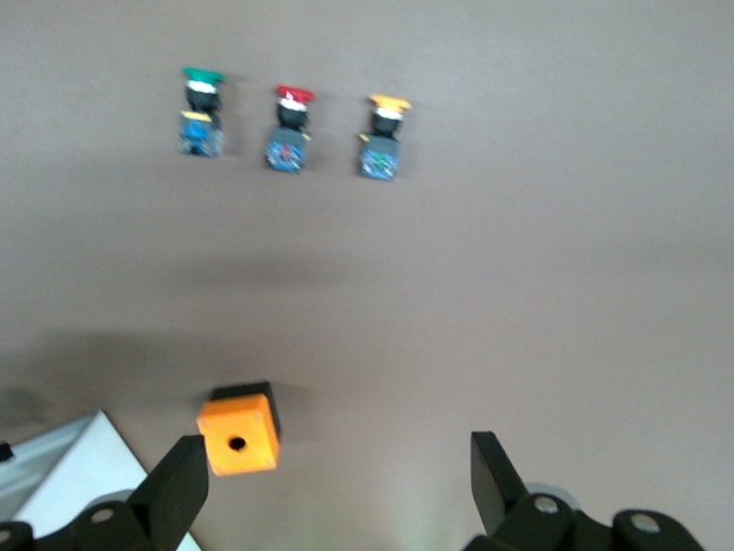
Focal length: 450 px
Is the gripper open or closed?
The gripper is open.
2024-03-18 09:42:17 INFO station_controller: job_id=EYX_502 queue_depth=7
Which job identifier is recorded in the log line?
The recorded job identifier is EYX_502.
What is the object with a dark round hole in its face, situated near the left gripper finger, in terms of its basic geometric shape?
Cube
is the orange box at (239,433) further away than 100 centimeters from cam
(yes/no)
No.
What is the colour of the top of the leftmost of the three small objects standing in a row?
The top of the leftmost small object is green.
